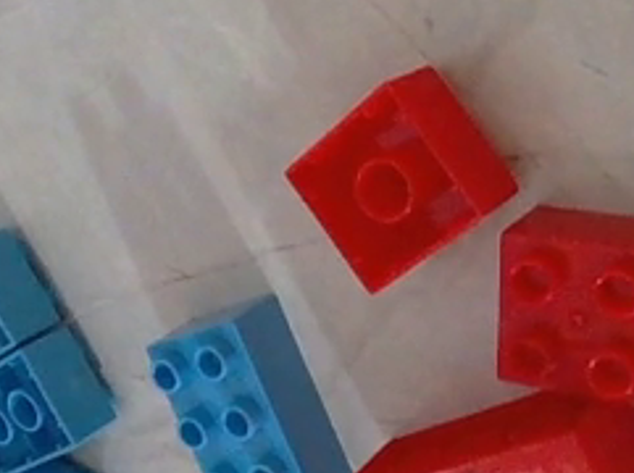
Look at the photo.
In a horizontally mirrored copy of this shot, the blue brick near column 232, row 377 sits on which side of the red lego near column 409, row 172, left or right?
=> Right.
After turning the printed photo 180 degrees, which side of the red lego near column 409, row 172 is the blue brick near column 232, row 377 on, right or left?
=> Right.
